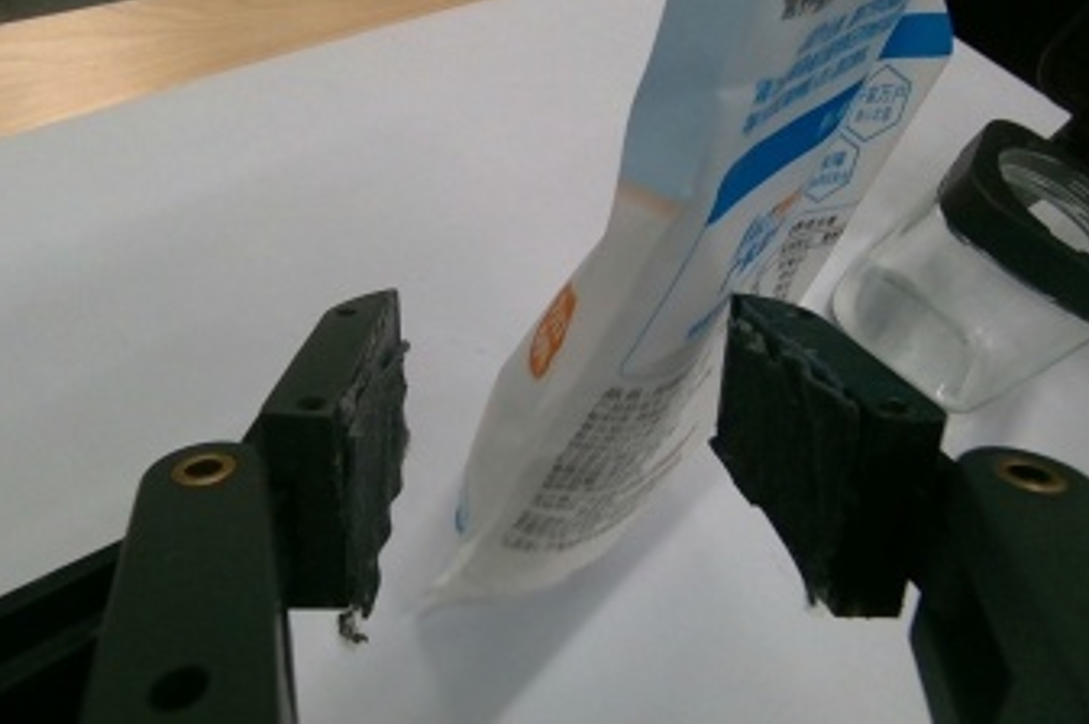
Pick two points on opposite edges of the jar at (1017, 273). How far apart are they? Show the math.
Physical span ≈ 7.1 cm
Endpoints: (938, 198), (1088, 341)
Span in pixels = sqrt((1088 - 938)^2 + (341 - 198)^2) = 207 px
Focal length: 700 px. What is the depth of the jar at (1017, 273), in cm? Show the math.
Depth = focal length * physical span / span in pixels = 700 * 7.1 / 207 = 24.0 cm
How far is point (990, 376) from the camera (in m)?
0.268
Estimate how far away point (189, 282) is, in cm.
22.5
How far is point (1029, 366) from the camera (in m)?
0.262
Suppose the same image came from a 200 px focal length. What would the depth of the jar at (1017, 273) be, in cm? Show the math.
Depth = focal length * physical span / span in pixels = 200 * 7.1 / 207 = 6.9 cm
